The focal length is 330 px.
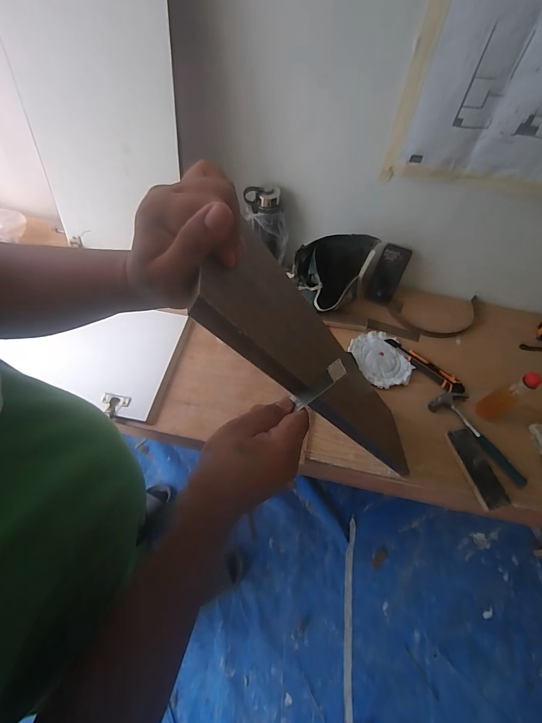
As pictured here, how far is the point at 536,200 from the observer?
2.396ft

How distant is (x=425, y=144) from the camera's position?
68.9cm

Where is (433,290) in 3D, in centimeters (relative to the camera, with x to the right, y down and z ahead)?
(48.9, -21.3, 98.2)

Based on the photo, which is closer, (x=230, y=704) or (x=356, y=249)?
(x=356, y=249)

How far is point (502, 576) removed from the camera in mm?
1140

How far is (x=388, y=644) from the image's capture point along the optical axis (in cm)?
102.6

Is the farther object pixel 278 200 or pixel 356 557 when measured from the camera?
pixel 356 557

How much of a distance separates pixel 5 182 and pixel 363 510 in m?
1.732

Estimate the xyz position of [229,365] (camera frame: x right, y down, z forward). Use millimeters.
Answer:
(-109, 9, 858)

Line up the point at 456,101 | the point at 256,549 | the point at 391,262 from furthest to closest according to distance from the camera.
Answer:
the point at 256,549 → the point at 391,262 → the point at 456,101

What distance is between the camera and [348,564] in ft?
3.664

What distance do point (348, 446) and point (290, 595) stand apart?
0.682m

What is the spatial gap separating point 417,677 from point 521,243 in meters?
1.270

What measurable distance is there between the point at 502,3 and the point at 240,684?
165.2 cm

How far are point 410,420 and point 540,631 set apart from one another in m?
1.025

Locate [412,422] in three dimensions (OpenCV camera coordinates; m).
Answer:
(0.340, 0.146, 0.788)

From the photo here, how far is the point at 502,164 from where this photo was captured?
0.699 m

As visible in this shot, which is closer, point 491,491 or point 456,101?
point 456,101

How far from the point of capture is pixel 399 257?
0.927 meters

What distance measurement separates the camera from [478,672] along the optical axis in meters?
1.010

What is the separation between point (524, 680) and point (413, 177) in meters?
1.510

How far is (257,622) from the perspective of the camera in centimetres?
105.2

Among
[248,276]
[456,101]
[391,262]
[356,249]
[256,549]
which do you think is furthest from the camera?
[256,549]
